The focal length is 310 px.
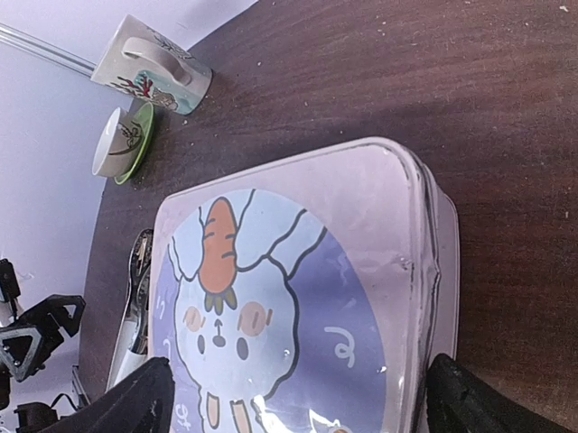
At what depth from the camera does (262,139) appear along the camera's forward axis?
25.8 centimetres

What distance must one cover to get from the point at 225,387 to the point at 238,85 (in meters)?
0.29

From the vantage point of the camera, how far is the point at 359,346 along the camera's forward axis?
89 mm

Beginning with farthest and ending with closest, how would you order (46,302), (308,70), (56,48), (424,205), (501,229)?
1. (56,48)
2. (46,302)
3. (308,70)
4. (501,229)
5. (424,205)

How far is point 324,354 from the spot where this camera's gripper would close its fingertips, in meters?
0.01

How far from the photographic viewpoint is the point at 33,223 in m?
0.51

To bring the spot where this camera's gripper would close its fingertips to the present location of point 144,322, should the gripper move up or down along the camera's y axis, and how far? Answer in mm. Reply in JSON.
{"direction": "down", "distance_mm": 42}

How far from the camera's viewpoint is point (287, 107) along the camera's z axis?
24.8cm

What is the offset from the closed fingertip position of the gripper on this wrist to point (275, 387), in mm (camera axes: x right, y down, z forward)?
(-9, 12, 12)

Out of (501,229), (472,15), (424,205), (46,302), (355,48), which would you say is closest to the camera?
(424,205)

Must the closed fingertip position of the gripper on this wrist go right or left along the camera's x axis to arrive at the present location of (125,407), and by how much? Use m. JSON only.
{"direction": "left", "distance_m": 0.047}

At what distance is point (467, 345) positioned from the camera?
121 millimetres

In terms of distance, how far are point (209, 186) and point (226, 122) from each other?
0.544 feet

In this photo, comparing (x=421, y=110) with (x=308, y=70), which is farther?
(x=308, y=70)

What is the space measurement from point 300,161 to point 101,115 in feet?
2.40

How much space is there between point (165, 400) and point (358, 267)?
0.266 feet

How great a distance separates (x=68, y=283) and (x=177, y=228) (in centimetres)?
62.1

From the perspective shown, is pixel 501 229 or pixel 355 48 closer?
pixel 501 229

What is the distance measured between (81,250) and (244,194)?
0.67 m

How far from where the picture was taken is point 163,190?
36.7 cm

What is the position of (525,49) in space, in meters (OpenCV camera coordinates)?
(0.138, -0.099, 0.127)

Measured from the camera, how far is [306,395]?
0.10 meters

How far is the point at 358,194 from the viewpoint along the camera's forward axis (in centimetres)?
10.5

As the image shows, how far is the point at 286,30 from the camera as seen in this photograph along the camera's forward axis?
28.4 cm

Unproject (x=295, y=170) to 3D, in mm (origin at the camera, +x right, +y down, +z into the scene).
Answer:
(1, -18, 126)

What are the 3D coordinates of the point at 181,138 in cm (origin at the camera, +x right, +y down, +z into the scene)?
(-14.6, -9.9, 37.3)

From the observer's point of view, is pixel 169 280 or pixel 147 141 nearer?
pixel 169 280
